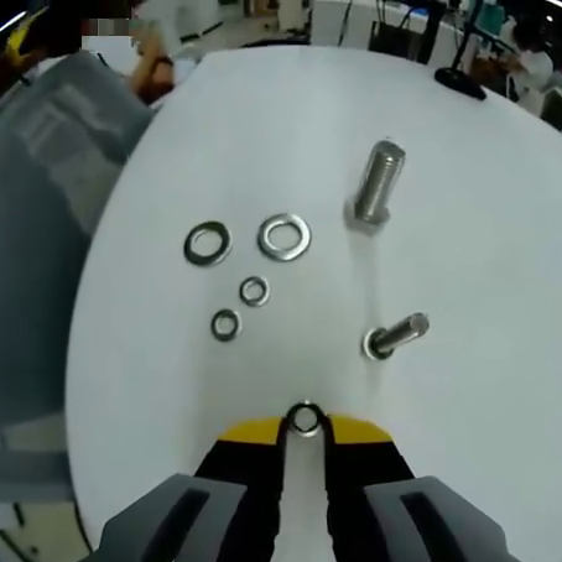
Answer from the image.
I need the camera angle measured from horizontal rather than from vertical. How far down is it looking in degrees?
68
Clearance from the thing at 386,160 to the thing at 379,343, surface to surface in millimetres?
69
